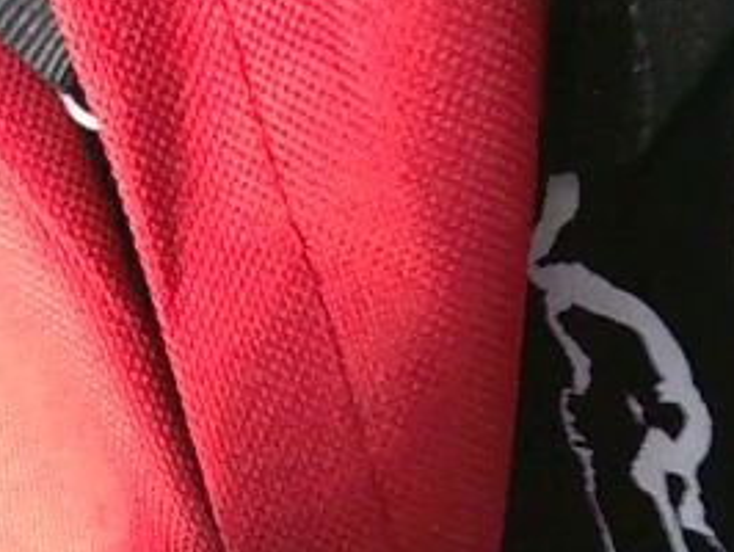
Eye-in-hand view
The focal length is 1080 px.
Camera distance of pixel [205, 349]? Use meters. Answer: about 0.104 m
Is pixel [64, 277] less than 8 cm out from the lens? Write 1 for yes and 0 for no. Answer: 0
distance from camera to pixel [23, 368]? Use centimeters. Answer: about 12.9 cm
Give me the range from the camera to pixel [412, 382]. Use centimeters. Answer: about 10.3 cm
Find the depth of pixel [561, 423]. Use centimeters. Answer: about 13.1 cm
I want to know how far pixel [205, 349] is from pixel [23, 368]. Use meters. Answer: about 0.036 m
